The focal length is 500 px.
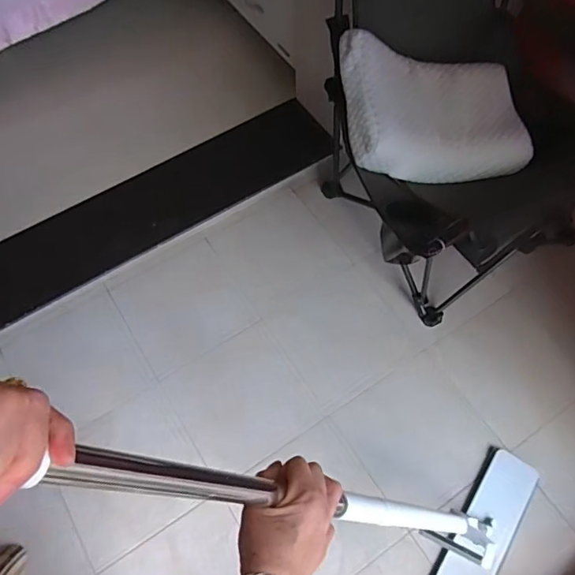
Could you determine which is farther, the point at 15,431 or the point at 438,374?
the point at 438,374

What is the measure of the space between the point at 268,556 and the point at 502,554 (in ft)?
2.77

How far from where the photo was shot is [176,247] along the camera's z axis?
1386 mm

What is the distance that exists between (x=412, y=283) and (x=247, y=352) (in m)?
0.45

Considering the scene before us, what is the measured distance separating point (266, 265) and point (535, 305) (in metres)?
0.71

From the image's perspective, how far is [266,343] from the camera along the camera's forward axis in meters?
1.30

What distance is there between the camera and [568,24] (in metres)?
1.31

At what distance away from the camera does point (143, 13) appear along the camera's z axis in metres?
1.67

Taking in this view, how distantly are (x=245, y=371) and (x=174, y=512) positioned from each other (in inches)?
13.99

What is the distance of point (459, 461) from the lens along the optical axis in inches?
44.61

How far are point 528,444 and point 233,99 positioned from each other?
4.664 ft

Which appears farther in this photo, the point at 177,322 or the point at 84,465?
the point at 177,322

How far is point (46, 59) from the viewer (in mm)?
1584

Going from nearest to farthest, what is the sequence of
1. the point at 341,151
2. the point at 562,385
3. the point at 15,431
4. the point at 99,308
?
the point at 15,431 → the point at 562,385 → the point at 99,308 → the point at 341,151

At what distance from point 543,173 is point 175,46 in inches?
49.69

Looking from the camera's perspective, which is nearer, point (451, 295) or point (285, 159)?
point (451, 295)

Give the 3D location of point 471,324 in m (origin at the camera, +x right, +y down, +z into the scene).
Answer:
(0.470, 0.095, 1.284)

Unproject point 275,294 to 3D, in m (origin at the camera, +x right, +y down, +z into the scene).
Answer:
(-0.032, 0.019, 1.350)

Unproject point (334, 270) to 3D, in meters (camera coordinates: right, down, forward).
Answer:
(0.128, -0.046, 1.378)

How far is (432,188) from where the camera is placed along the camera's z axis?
115.7 cm

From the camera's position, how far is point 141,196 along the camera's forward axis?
4.755 ft

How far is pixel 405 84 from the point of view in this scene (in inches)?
41.93

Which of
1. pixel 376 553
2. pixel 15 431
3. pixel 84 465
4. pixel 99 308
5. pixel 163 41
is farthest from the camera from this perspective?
pixel 163 41
